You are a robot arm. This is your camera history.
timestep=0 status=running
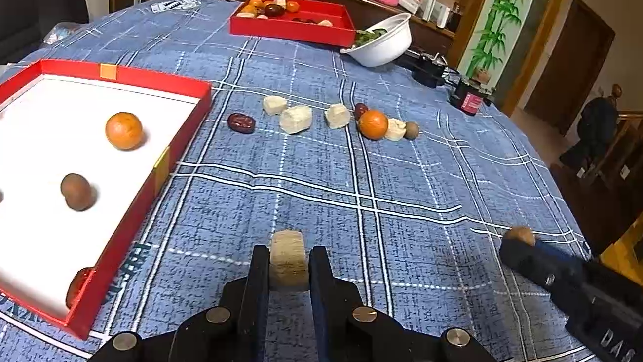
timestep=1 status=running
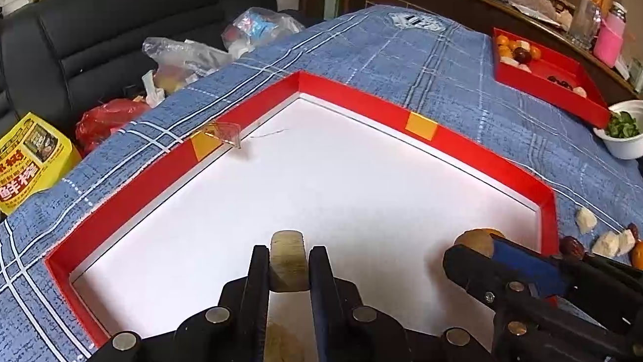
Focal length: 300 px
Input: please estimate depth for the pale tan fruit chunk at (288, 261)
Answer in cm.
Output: 11 centimeters
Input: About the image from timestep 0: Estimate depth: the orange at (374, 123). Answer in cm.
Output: 32 centimeters
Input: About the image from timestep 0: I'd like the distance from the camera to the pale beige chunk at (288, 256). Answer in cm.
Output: 11 centimeters
